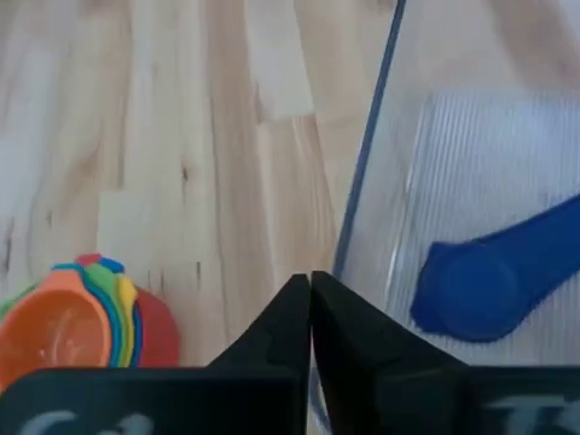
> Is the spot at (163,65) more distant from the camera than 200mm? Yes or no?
yes
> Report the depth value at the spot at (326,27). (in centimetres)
Looks like 32.0cm.
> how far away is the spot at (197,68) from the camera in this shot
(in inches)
I'd say 13.1in.
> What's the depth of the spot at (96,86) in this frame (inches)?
Roughly 13.8in.
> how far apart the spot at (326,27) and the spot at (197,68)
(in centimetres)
My estimate is 11.3cm.
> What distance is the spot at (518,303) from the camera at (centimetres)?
Roughly 21.2cm from the viewpoint.
